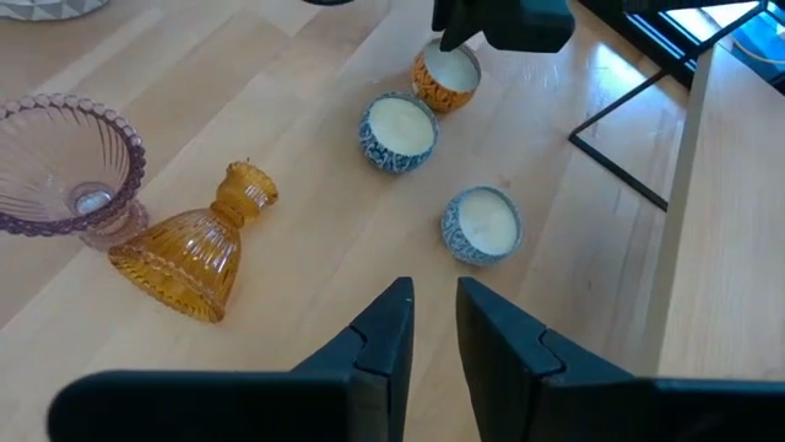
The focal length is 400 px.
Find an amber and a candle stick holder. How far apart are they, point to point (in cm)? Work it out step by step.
Amber: at (178, 259), depth: about 20.8 cm
Candle stick holder: at (481, 219), depth: about 31.5 cm
Offset across the image: about 18.3 cm
Depth offset = 31.5 - 20.8 = 10.7 cm
Distance = sqrt(offset across the image^2 + depth offset^2) = sqrt(18.3^2 + 10.7^2) = 21.2 cm
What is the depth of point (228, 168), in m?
0.263
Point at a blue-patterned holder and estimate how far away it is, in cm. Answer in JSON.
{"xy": [399, 163], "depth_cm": 31.0}
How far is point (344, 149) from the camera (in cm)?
32.7
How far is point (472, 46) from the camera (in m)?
0.414
